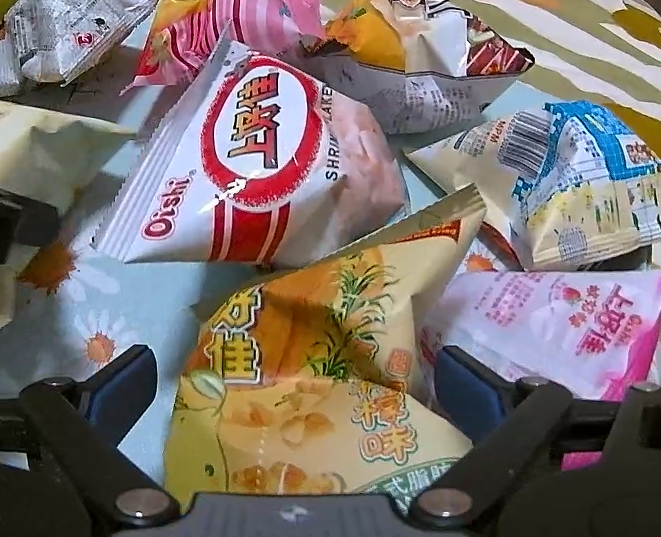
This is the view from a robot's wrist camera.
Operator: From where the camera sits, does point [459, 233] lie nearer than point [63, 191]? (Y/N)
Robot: Y
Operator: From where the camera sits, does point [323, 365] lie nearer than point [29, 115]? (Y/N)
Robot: Y
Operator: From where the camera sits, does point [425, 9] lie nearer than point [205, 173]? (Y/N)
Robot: N
